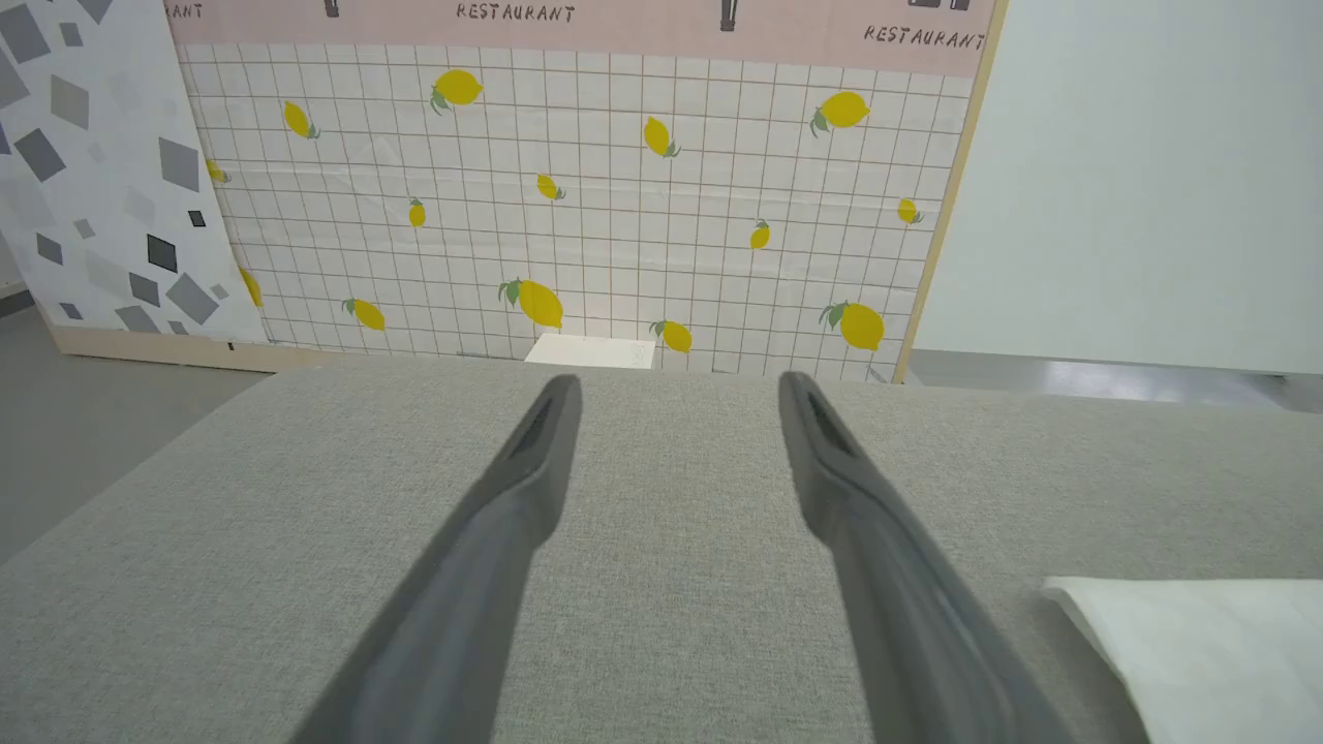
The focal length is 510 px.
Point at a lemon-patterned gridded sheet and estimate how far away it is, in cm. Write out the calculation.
Pixel: (484, 197)
Endpoints: (216, 186), (932, 229)
Size in the image = √((932 − 216)² + (229 − 186)²) = 717 px
Real size ≈ 125.3 cm
Distance = focal length × real size ÷ size in the image = 510 × 125.3 ÷ 717 = 89.1 cm
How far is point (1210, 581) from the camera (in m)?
0.247
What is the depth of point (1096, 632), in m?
0.219
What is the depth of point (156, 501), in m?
0.291
